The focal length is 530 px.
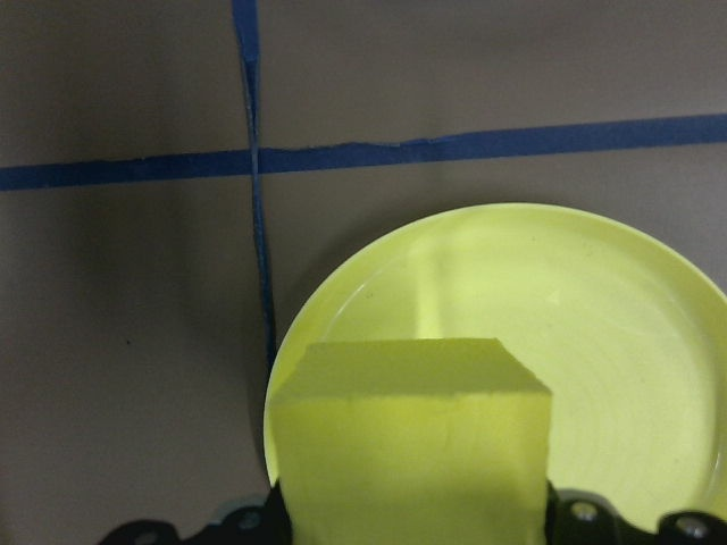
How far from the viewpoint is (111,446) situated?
247 mm

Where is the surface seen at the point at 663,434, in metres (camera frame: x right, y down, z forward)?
(0.116, 0.064, 0.205)

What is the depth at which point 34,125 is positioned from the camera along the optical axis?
22.5 cm

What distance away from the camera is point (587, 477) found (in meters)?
0.21

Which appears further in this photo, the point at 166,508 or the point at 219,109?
the point at 166,508

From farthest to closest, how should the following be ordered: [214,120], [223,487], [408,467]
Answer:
[223,487] > [214,120] > [408,467]

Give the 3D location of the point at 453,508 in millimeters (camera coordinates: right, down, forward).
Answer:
(18, 50, 112)

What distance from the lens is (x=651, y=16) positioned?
0.601 feet

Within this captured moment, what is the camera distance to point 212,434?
23.7 cm

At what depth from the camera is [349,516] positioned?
0.370 ft

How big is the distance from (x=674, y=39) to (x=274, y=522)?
7.80 inches

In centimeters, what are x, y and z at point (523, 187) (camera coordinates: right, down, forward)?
(5.9, -3.2, 19.9)

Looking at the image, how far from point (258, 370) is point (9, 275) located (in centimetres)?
12.4

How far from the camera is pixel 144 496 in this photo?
248mm

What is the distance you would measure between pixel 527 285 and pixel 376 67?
101mm

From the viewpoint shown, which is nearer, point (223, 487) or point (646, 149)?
point (646, 149)

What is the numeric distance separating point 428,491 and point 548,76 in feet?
0.50

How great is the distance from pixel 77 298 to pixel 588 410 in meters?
0.22

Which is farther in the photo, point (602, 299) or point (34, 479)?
point (34, 479)

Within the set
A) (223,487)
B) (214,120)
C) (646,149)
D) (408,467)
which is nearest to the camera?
(408,467)

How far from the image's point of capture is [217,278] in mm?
224

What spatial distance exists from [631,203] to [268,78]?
0.15 metres

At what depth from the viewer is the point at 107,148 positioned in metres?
0.22
